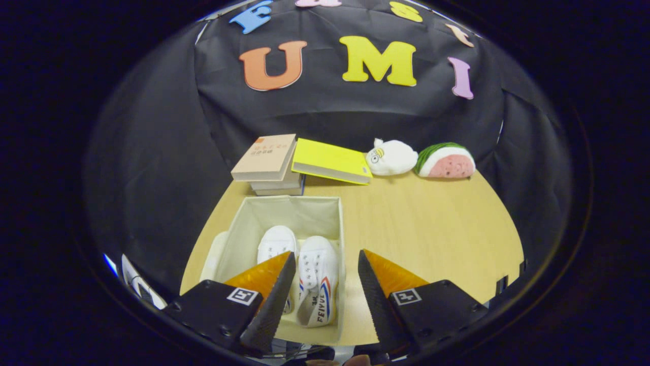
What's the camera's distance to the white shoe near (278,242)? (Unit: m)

Close to 0.297 m.

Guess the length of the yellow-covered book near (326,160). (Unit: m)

0.257 m.

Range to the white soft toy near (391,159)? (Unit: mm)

520 mm or so.

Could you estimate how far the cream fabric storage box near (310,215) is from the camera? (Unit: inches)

I'd say 12.3 in.

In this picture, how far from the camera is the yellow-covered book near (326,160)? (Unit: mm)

Roughly 502 mm from the viewpoint.

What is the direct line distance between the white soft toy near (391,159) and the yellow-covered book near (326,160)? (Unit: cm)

22.2 cm or so.

